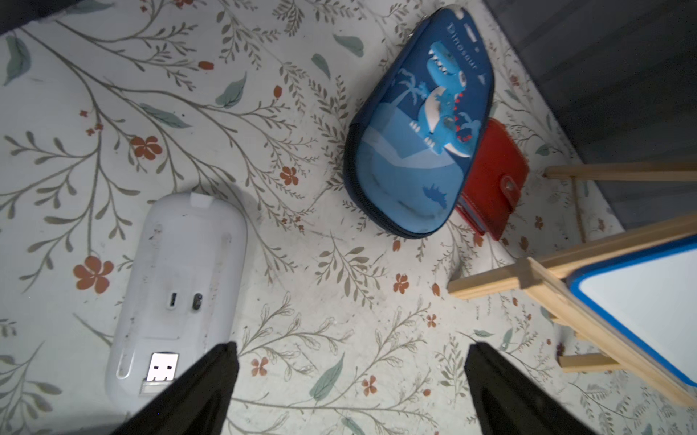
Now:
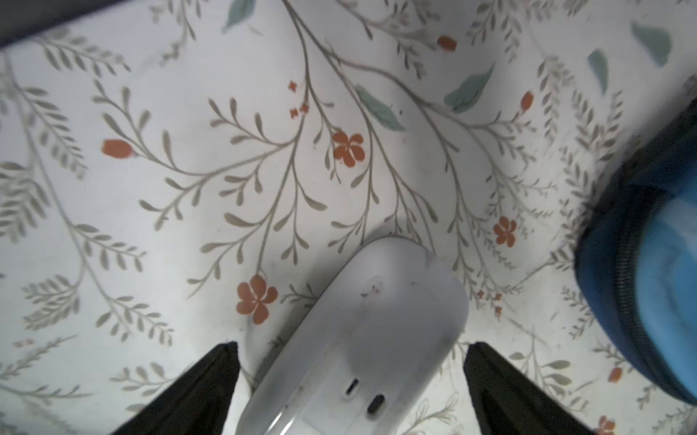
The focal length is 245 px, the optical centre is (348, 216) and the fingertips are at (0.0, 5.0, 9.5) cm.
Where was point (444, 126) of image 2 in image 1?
[220, 118]
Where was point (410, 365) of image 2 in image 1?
[208, 265]
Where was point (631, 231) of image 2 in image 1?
[350, 150]
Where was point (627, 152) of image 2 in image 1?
[356, 109]
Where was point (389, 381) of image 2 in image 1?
[198, 281]
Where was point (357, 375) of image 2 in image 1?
[173, 290]
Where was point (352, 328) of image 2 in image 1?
[153, 262]
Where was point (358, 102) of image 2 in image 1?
[145, 114]
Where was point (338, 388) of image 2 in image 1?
[162, 305]
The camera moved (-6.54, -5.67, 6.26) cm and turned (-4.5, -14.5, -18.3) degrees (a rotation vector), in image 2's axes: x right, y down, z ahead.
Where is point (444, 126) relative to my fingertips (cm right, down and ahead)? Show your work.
In image 1: (220, 118)
Lens distortion: small
With the camera's turn undone = (220, 118) rotated by (4.5, 14.5, 18.3) degrees = (324, 79)
Parallax in x = 324 − 444 = -120 px
Pixels from centre = 324 − 348 = -24 px
Depth = (focal length × move right − pixels from centre × move ahead) / parallax = (245 × (-6.54) − (-24) × 6.26) / (-120) = (-1602.3 − (-150.24)) / (-120) = -1452.06 / (-120) = 12.1 cm
Right of the camera ≈ 4.8 cm
Down from the camera ≈ -4.2 cm
From the fingertips = (right, down, depth) − fingertips = (4.8, -4.2, 12.1) − (0.0, 5.0, 9.5) = (4.8, -9.2, 2.6) cm
Between the fingers? no
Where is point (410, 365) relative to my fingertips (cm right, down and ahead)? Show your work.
In image 1: (208, 265)
Lens distortion: small
With the camera's turn undone = (208, 265) rotated by (4.5, 14.5, 18.3) degrees = (277, 209)
Parallax in y = 209 − 365 = -156 px
Pixels from centre = 209 − 216 = -7 px
Depth = (focal length × move down − pixels from centre × move ahead) / parallax = (245 × (-5.67) − (-7) × 6.26) / (-156) = (-1389.15 − (-43.82)) / (-156) = -1345.33 / (-156) = 8.6 cm
Right of the camera ≈ 2.2 cm
Down from the camera ≈ 4.9 cm
From the fingertips = (right, down, depth) − fingertips = (2.2, 4.9, 8.6) − (0.0, 5.0, 9.5) = (2.2, -0.1, -0.9) cm
Between the fingers? maybe
